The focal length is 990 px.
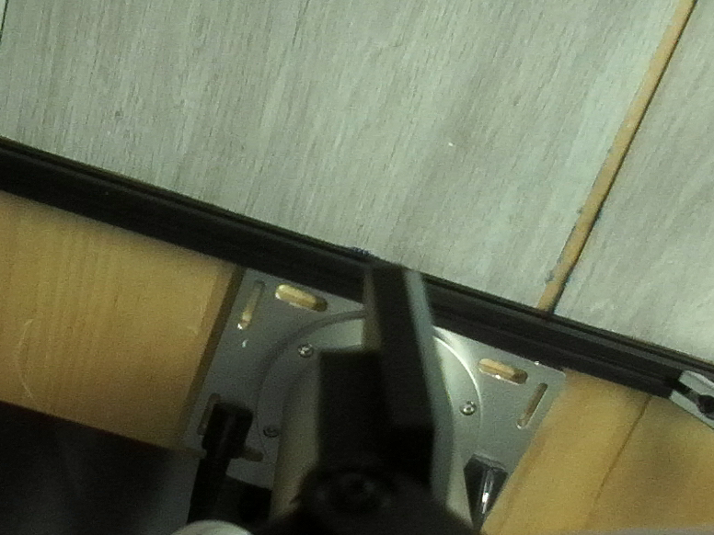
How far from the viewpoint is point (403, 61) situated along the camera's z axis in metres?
0.494

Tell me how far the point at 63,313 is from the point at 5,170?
0.292 ft

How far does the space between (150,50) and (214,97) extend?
0.039m

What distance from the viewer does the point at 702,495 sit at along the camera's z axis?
0.582 m

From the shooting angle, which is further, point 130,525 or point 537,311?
point 130,525

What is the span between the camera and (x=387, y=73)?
1.630 ft

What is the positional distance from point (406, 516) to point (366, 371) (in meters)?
0.031

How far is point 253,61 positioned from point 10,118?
0.130 m

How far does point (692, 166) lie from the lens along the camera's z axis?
51.3 centimetres

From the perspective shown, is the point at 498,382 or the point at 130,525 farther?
the point at 130,525

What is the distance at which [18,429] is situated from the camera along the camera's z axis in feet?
2.827

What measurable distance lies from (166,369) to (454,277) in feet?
0.558

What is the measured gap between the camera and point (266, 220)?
1.726 ft

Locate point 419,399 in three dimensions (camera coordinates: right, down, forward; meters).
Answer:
(0.007, 0.015, 0.114)

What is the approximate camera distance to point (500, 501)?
1.919 ft

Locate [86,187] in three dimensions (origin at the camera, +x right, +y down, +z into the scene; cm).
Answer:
(-14.1, -4.2, 50.9)

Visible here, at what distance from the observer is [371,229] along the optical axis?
52.8 centimetres

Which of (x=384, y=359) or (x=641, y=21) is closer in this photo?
(x=384, y=359)

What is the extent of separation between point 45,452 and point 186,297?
0.389 meters

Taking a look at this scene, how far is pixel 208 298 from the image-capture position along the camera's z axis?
542 millimetres

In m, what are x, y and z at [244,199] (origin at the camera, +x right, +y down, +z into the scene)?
(-0.060, -0.035, 0.522)

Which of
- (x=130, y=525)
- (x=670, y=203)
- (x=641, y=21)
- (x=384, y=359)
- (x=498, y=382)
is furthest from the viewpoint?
(x=130, y=525)

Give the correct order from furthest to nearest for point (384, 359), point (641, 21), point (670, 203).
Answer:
point (670, 203)
point (641, 21)
point (384, 359)
